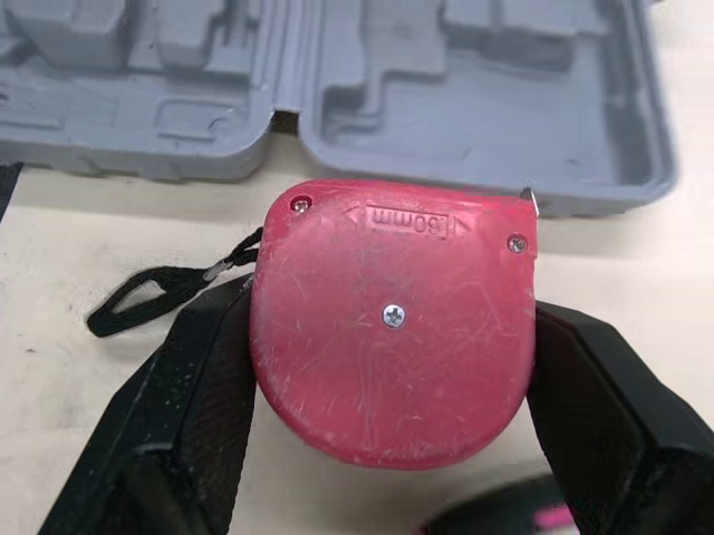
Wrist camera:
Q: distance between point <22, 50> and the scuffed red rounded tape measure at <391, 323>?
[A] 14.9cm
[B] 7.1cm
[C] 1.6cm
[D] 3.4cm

[A]

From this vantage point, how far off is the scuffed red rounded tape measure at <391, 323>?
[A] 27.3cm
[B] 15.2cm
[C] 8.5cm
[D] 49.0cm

[C]

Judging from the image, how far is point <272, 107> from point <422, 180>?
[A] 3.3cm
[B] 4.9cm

[B]

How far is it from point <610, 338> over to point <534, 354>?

1.8cm.

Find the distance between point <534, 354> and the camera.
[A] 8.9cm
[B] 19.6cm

[A]

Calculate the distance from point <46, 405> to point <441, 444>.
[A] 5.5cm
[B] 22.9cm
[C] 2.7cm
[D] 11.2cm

[D]

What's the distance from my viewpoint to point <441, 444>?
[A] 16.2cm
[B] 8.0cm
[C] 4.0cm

[B]

